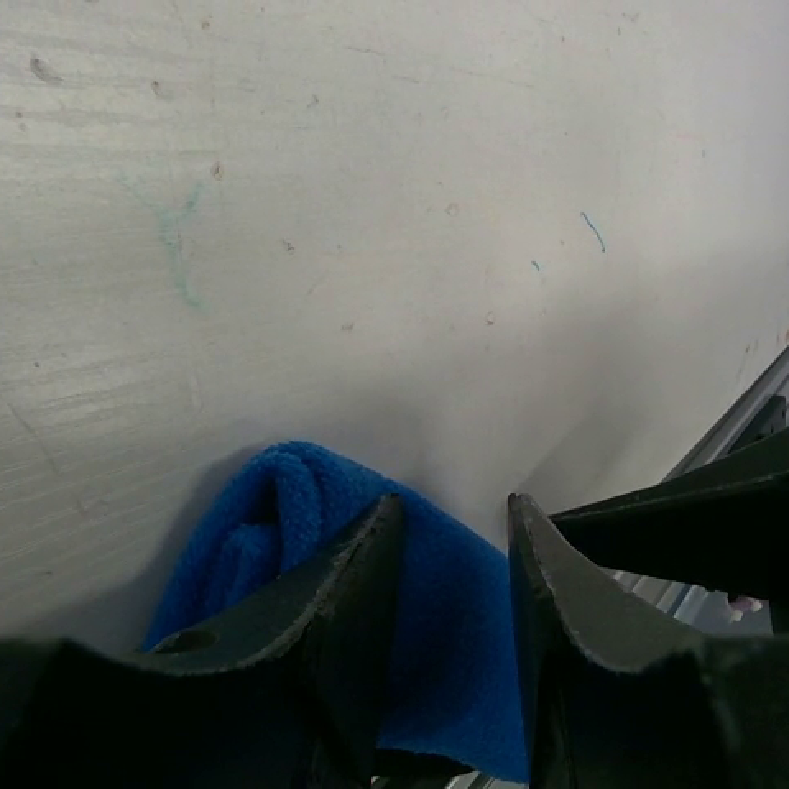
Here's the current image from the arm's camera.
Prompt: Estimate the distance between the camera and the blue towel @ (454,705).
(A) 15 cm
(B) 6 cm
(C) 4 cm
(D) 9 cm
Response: A

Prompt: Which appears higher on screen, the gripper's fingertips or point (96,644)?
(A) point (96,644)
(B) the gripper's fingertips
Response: B

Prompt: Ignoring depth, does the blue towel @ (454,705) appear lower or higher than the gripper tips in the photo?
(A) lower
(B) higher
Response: A

